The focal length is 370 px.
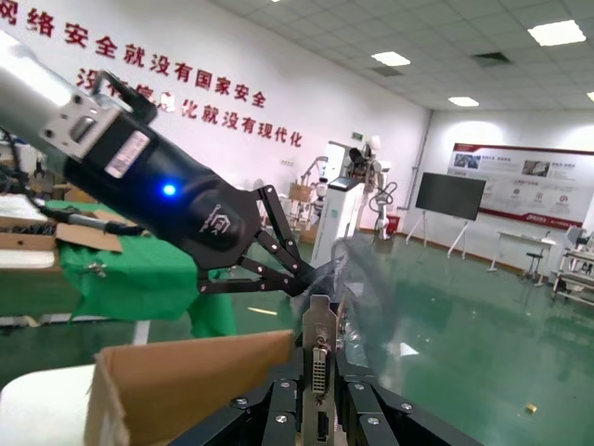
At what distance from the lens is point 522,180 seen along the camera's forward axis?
6458mm

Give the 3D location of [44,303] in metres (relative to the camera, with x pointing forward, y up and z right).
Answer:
(2.107, -0.457, -1.494)

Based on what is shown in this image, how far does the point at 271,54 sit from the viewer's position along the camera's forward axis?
19.824ft

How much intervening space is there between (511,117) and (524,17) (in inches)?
123.56

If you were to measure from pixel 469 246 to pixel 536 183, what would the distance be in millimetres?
1580

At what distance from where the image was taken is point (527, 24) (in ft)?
13.291

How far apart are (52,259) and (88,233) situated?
14.2 cm

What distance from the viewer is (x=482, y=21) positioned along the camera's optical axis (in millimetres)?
4237

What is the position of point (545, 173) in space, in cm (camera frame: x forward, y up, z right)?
(621.2, 89.7, 425.1)

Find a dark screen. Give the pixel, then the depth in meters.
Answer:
(447,197), 6.932 meters

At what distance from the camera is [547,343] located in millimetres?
3445

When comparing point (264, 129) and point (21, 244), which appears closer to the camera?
point (21, 244)

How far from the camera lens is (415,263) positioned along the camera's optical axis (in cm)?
561.8

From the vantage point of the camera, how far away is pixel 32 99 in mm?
248

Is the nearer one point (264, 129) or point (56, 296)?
point (56, 296)

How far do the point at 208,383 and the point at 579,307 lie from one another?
6200 mm

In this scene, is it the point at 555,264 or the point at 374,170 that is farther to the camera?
the point at 555,264

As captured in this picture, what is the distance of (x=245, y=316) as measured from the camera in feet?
9.203
